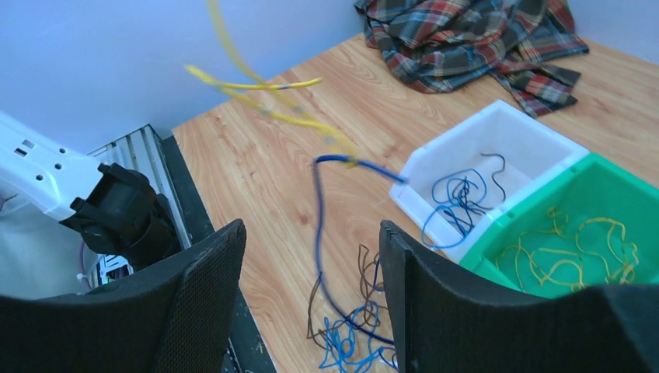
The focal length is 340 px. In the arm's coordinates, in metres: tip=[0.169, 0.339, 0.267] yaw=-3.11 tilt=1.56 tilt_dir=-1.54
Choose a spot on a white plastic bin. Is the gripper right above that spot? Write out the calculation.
White plastic bin: pixel (500, 131)
Where the gripper would land: (363, 359)
Offset right in the image ≈ 0.203 m
Offset up in the image ≈ 0.255 m
Image right, in the arm's axes = (cos(yaw), sin(yaw)) = (cos(-3.11), sin(-3.11)) = (-1.000, -0.032)
Image up, in the arm's axes = (-sin(yaw), cos(yaw)) = (0.032, -1.000)
Move = offset right * image right + offset up * image up = 0.203 * (-1.000, -0.032) + 0.255 * (0.032, -1.000) = (-0.195, -0.261) m
Goal = tip + move = (0.169, 0.339) + (-0.195, -0.261) = (-0.026, 0.078) m
Length of the move = sqrt((-0.195)^2 + (-0.261)^2) = 0.326 m
Lined up (within 0.02 m)? 0.326 >= 0.02, so no
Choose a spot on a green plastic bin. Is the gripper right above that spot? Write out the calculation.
Green plastic bin: pixel (580, 252)
Where the gripper would land: (363, 359)
Offset right in the image ≈ 0.246 m
Offset up in the image ≈ 0.095 m
Image right, in the arm's axes = (cos(yaw), sin(yaw)) = (cos(-3.11), sin(-3.11)) = (-1.000, -0.032)
Image up, in the arm's axes = (-sin(yaw), cos(yaw)) = (0.032, -1.000)
Move = offset right * image right + offset up * image up = 0.246 * (-1.000, -0.032) + 0.095 * (0.032, -1.000) = (-0.243, -0.103) m
Goal = tip + move = (0.169, 0.339) + (-0.243, -0.103) = (-0.074, 0.236) m
Length of the move = sqrt((-0.243)^2 + (-0.103)^2) = 0.264 m
Lined up (within 0.02 m)? 0.264 >= 0.02, so no
